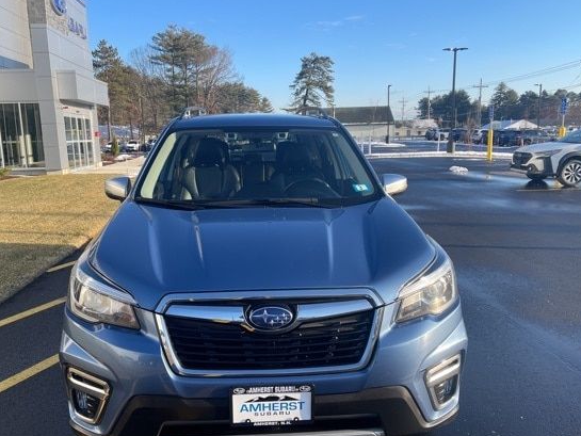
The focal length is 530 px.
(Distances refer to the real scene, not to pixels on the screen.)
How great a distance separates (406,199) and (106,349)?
1159 cm

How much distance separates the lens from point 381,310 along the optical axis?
2342 mm

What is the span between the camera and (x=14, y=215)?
10.7 m

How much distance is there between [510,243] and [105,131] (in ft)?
200

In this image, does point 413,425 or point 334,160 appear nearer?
point 413,425

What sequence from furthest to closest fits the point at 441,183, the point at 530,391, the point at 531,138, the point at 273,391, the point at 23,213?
the point at 531,138 → the point at 441,183 → the point at 23,213 → the point at 530,391 → the point at 273,391

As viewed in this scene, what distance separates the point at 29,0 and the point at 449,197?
20944 mm

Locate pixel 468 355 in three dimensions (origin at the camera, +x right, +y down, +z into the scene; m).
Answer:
(1.36, 1.05, 4.11)

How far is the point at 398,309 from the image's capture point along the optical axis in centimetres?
239

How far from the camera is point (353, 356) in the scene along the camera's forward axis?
2.31 metres

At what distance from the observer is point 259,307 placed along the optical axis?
7.48ft

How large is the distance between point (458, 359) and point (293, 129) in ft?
7.75

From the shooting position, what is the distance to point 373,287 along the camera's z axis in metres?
2.38

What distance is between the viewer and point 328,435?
2.27 metres

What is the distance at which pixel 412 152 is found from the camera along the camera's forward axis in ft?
132

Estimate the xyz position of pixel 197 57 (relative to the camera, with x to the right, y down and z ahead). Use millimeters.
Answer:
(-9940, -17239, 57014)

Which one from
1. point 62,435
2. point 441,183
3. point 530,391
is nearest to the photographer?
point 62,435

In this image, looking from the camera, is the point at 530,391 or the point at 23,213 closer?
the point at 530,391

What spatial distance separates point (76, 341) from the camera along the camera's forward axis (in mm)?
2400

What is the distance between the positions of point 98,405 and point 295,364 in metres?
0.89

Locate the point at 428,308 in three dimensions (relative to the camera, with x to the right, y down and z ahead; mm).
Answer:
(640, 422, 2500)

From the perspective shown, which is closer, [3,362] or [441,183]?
[3,362]

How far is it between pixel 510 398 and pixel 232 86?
6753 centimetres
